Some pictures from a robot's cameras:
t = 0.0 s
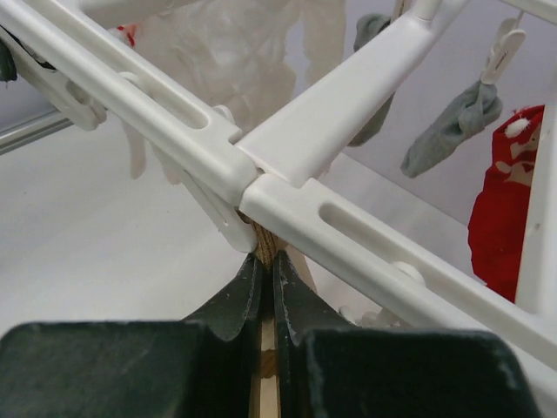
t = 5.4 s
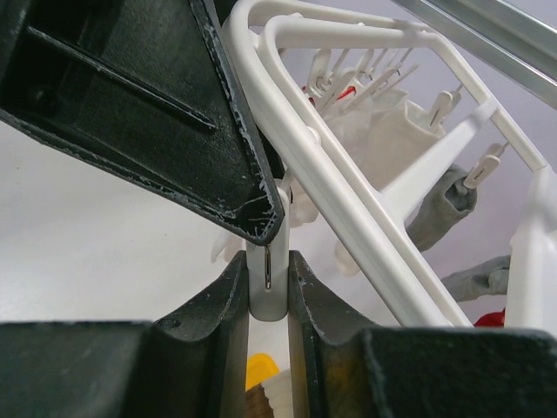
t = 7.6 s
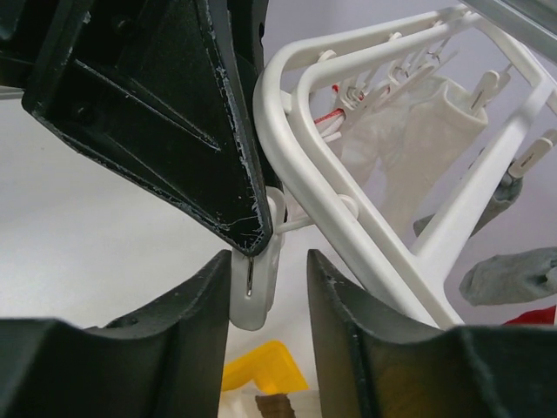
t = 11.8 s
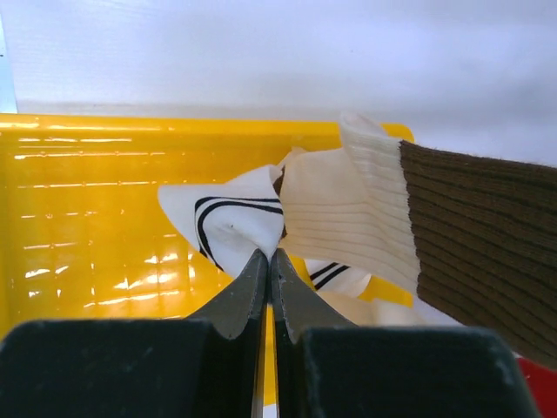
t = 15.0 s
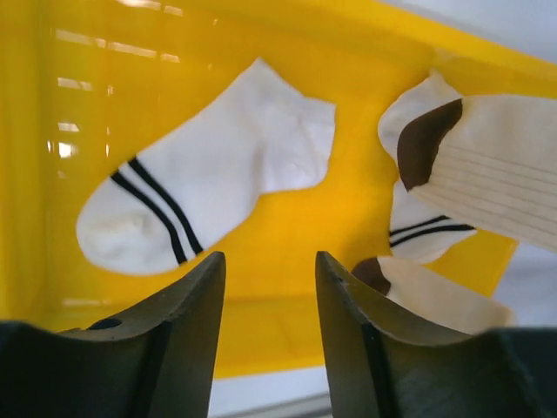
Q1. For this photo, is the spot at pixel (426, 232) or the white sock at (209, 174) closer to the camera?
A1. the white sock at (209, 174)

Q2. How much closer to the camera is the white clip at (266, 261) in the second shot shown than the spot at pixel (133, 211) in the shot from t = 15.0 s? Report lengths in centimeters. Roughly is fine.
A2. 11 centimetres

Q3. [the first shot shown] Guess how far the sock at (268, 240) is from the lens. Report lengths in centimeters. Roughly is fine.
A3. 13 centimetres

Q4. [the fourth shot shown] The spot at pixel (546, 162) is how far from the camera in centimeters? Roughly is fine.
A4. 49 centimetres

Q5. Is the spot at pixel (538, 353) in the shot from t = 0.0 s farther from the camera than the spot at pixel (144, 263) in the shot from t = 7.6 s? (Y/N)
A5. N

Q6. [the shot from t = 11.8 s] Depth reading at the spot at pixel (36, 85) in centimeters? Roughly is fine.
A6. 27 centimetres

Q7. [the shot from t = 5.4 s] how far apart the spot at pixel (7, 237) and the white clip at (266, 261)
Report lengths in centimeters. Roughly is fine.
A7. 55 centimetres

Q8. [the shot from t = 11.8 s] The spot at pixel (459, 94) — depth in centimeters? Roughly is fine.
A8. 42 centimetres

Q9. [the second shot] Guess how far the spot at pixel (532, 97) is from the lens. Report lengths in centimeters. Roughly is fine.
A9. 46 centimetres

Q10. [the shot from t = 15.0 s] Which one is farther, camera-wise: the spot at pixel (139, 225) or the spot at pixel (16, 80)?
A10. the spot at pixel (139, 225)

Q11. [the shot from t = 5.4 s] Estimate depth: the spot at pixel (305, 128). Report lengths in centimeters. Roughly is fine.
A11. 11 centimetres

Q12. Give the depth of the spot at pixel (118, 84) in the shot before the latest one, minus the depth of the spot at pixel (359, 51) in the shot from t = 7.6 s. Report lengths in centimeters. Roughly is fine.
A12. 13 centimetres

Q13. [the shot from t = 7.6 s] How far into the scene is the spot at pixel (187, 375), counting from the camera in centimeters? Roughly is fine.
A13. 7 centimetres

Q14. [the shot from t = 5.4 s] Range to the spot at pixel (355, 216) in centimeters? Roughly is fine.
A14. 11 centimetres

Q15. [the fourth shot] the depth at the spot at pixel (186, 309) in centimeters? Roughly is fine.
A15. 32 centimetres

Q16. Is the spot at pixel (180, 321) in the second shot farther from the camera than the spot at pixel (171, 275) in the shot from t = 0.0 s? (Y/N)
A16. N

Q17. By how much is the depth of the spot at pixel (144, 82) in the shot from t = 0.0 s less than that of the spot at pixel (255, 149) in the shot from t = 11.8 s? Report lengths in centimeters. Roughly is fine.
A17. 22 centimetres

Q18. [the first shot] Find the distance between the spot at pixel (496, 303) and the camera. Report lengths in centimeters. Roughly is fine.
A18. 10 centimetres

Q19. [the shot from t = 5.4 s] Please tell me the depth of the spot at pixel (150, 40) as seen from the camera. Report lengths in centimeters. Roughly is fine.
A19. 9 centimetres

